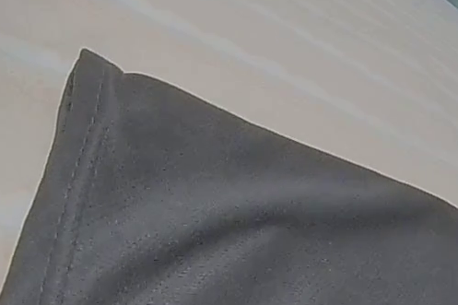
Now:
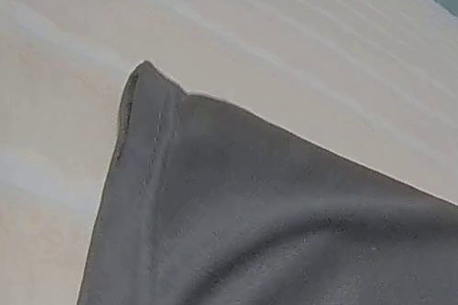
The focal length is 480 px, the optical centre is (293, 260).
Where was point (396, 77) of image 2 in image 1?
[363, 58]
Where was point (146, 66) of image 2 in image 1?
[85, 55]
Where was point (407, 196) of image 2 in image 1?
[367, 186]
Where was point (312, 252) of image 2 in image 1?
[258, 256]
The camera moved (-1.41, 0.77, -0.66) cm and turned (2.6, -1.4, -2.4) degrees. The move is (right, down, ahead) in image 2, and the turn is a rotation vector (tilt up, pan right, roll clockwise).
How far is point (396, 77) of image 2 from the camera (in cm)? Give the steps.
Match in image 1: (363, 58)
Lens distortion: too large to triangulate
Depth by eye ≈ 38.5 cm
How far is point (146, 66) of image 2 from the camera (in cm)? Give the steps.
Match in image 1: (85, 55)
Lens distortion: too large to triangulate
Depth by eye ≈ 17.4 cm
